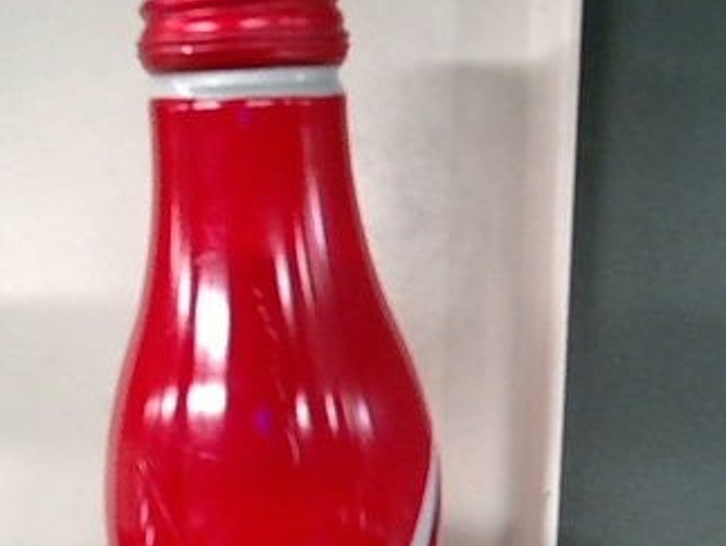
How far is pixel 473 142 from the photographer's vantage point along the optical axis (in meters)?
0.188

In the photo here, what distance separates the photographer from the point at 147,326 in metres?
0.114

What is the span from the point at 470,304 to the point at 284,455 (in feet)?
0.291

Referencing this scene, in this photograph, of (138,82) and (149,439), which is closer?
(149,439)

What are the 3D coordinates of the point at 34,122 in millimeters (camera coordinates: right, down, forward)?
(-77, -35, 201)

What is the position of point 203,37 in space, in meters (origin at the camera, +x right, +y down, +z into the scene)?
(-0.020, -0.029, 0.106)

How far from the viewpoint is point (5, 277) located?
0.203 meters

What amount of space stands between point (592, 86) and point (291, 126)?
9.8 cm

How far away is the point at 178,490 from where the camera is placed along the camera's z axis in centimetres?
10.9

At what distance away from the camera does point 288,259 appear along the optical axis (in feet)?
0.357

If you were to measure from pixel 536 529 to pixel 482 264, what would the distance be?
0.193ft

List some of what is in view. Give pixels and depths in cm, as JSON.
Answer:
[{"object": "red coke bottle", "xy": [268, 416], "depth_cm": 10.7}]

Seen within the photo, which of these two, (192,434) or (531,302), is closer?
(192,434)

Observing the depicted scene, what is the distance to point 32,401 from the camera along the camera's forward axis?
203 millimetres

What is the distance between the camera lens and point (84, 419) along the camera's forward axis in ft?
0.660

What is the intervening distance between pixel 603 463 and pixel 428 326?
0.157 feet

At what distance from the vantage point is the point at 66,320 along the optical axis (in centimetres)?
20.1
